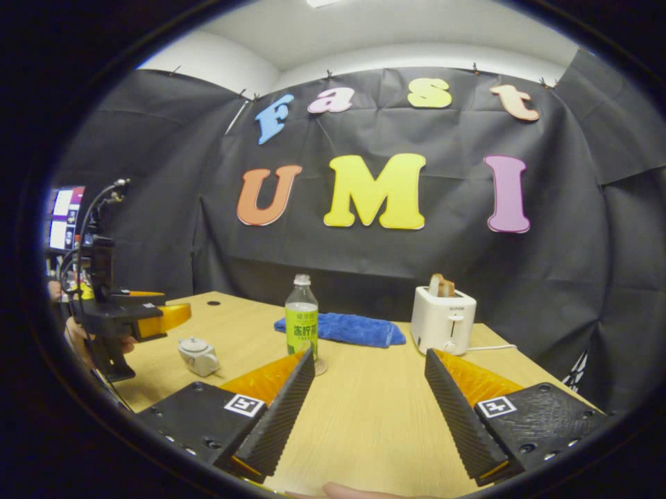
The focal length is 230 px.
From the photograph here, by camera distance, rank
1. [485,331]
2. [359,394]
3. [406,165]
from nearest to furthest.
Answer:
[359,394] → [485,331] → [406,165]

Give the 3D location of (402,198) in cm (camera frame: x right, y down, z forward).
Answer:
(23.1, -20.1, 71.7)

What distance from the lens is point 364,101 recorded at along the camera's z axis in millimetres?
867

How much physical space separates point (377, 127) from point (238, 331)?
3.273ft

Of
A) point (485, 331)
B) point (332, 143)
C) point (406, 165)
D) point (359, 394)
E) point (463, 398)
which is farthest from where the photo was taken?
point (332, 143)

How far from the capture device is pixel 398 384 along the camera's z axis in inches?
13.07

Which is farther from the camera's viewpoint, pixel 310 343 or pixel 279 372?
pixel 310 343

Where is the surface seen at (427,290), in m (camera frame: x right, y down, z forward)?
(0.269, 0.136, 0.587)

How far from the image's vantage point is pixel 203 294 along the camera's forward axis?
90.4 centimetres

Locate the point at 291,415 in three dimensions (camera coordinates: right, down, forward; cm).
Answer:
(-2.8, 9.7, 8.4)

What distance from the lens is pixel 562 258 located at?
1.376 ft

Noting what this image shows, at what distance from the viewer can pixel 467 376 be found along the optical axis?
8.6 cm

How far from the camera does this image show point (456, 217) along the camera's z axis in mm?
621

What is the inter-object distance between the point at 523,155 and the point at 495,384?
0.865 metres

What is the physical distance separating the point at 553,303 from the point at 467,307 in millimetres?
414

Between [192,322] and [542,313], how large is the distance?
1115mm

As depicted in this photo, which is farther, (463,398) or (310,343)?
(310,343)

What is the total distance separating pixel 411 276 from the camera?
0.674m

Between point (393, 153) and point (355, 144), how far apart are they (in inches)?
6.95

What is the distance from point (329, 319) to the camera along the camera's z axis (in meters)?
0.660

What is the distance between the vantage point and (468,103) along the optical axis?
2.116ft

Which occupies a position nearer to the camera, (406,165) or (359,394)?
(359,394)

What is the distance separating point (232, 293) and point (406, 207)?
91.0 centimetres
